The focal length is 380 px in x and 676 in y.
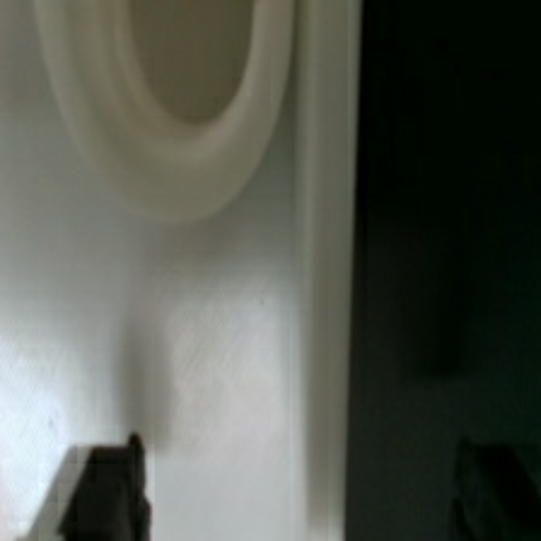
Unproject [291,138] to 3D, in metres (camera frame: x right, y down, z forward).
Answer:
(0.004, -0.016, 0.084)

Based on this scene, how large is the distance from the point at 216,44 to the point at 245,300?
0.033 m

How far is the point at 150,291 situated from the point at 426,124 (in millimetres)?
67

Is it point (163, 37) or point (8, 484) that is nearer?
point (163, 37)

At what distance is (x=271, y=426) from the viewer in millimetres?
99

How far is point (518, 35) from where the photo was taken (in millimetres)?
83

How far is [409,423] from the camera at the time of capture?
0.333 ft

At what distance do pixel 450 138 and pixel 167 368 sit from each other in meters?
0.073

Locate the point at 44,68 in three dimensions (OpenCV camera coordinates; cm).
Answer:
(-4.8, -2.3, 8.0)

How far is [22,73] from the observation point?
80 millimetres

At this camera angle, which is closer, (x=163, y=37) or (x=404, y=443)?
(x=163, y=37)

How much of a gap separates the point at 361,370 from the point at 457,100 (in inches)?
1.67

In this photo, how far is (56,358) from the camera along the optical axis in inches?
3.66

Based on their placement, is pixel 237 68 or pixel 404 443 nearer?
pixel 237 68

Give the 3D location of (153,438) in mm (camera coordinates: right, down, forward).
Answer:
(-31, 25, 98)

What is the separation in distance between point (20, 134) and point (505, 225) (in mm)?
111

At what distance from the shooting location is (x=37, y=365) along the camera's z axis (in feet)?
0.305

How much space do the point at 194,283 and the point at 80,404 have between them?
0.034 meters

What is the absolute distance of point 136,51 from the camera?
3.12 inches

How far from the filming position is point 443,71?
8.4 cm

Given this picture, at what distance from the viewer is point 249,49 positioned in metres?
0.078
